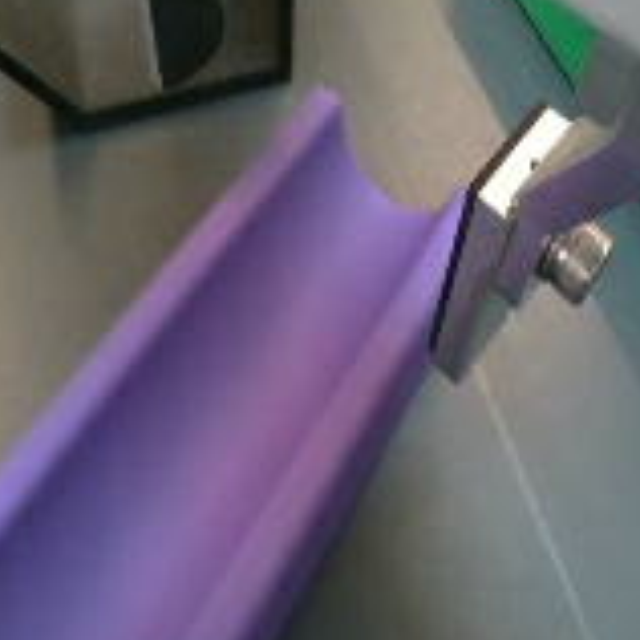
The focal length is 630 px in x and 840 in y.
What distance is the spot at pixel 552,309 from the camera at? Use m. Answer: Roughly 0.199 metres.
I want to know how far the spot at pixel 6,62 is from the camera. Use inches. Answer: Around 7.6 inches.
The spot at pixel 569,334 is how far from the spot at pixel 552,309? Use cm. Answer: I get 0.7 centimetres.
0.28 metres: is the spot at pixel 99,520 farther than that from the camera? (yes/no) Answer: no
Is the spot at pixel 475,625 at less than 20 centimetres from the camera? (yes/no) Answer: yes
